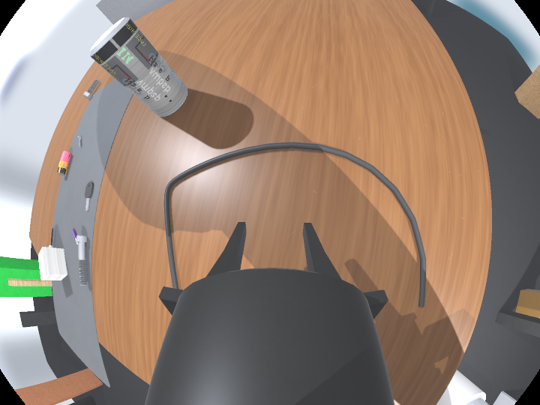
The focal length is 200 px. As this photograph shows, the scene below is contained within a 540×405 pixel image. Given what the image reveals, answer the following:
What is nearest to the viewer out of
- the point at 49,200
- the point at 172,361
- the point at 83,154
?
the point at 172,361

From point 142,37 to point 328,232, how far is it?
254 mm

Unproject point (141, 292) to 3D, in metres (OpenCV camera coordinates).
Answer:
(-0.144, 0.101, 0.172)

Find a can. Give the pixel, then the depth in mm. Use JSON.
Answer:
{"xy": [139, 67], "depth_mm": 132}

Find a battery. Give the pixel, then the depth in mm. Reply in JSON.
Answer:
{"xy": [64, 163], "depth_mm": 251}

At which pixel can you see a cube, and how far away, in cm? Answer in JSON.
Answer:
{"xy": [58, 262], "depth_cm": 19.9}

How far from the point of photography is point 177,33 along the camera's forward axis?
0.917 feet

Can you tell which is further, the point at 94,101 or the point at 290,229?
the point at 94,101

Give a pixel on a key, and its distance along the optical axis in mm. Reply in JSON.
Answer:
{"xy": [88, 193], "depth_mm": 220}

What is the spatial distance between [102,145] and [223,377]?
374 millimetres

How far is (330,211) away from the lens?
0.502 ft

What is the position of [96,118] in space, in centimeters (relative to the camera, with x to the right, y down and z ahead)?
(-36.2, -17.5, 27.2)

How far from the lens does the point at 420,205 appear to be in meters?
0.14

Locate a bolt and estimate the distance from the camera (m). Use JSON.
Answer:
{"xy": [82, 258], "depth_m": 0.190}

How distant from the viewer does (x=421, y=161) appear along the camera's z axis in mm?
144

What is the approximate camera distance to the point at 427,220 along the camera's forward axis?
0.13 metres

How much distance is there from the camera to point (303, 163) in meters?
0.17

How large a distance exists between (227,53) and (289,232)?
0.26 m

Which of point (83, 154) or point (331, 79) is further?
point (83, 154)

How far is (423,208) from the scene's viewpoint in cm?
13.6

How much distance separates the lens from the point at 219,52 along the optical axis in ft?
0.74

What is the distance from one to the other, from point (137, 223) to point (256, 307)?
214 mm
